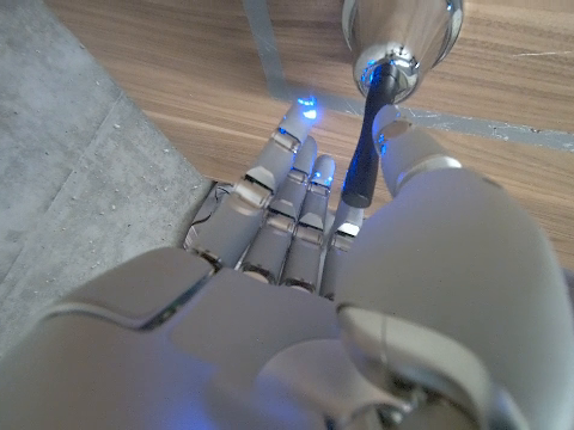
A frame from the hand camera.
For pixel (209, 172) and pixel (382, 31), how much farther from the camera is the first? In millimetres, please. Roughly is fine. Tell me briefly.
=> The front-to-back separation from pixel (382, 31) back to pixel (209, 172) is 377 mm.
I need the depth offset of pixel (138, 147) relative to pixel (214, 98), please. In millimetres, please. Roughly is fine. Tell me briefly.
=> The extra depth of pixel (138, 147) over pixel (214, 98) is 101 mm.
Is the gap between the camera and pixel (223, 188) smaller than 230 mm? Yes or no?
=> No.
